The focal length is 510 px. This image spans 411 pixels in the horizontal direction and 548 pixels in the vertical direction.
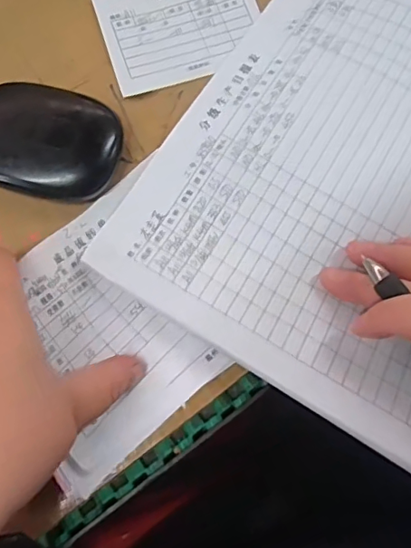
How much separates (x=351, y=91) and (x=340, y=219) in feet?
0.26

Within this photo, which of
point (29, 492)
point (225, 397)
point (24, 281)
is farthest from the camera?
point (225, 397)

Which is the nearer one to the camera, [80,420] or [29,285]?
[80,420]

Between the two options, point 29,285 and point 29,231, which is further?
point 29,231

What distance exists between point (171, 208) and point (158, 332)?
6.7 cm

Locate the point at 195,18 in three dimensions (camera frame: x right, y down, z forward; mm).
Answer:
(-7, -169, 322)

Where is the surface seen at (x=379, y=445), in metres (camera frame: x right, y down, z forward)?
(0.077, 0.075, 0.244)

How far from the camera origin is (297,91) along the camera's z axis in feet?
0.97

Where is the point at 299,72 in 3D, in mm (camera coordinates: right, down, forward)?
(56, -121, 299)

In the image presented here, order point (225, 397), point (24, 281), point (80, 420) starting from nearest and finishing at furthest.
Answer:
1. point (80, 420)
2. point (24, 281)
3. point (225, 397)

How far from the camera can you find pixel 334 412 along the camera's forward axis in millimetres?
247

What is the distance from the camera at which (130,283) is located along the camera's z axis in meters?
0.26

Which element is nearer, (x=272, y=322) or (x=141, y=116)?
(x=272, y=322)

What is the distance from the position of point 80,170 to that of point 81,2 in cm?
13.7

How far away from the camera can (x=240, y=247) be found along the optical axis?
275 millimetres

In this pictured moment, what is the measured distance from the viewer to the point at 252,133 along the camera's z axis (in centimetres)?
28.7

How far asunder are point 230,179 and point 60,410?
5.83 inches

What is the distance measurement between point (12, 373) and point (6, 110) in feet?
0.50

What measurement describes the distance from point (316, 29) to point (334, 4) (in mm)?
26

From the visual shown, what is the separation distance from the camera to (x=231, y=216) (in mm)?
278

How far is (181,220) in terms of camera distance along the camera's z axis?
27.6 centimetres

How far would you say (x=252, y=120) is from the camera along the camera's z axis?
0.29 metres

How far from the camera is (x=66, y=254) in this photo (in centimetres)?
27.0
